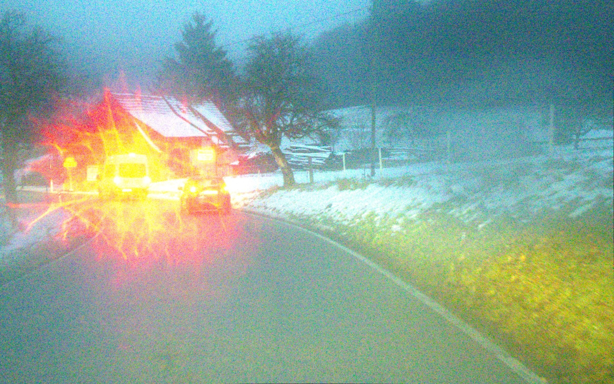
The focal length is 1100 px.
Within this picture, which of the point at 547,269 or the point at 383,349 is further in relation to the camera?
the point at 547,269

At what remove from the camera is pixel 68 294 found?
1393 cm

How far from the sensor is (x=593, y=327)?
8.61 m

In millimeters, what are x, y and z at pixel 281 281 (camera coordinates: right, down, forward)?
(-317, 1247, 14698)

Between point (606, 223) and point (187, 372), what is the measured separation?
464 cm

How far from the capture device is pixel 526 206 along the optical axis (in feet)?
49.9

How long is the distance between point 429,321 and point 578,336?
2.48 metres

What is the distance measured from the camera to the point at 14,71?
61.7 m

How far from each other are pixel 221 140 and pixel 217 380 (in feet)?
171

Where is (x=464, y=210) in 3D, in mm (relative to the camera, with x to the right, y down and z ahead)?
(2568, 359, 17588)

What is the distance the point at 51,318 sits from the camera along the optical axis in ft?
38.2

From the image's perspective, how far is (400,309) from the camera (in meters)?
11.8

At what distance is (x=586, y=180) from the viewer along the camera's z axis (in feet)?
50.2

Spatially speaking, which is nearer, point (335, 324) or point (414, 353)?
point (414, 353)

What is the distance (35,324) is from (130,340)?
183 cm

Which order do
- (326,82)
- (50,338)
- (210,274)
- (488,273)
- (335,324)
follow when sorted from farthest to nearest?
(326,82)
(210,274)
(488,273)
(335,324)
(50,338)

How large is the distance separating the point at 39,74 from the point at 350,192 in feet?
109

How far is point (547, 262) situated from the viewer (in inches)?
436

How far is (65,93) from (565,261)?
55456 mm

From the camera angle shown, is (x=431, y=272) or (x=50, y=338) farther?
(x=431, y=272)

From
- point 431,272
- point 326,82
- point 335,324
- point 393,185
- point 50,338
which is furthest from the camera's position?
point 326,82

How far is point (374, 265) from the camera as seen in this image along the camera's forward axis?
17007 millimetres

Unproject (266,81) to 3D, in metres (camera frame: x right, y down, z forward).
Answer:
(-1.67, -4.64, 47.95)
